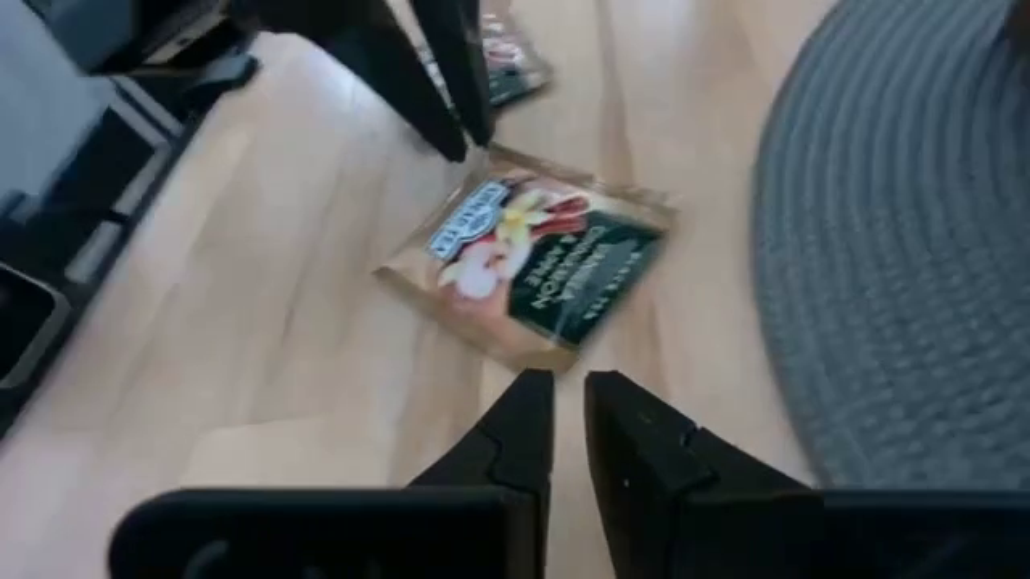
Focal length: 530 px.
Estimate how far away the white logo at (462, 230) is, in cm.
18.9
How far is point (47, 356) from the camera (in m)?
0.204
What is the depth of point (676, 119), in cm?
17.9
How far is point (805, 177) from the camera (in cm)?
14.7
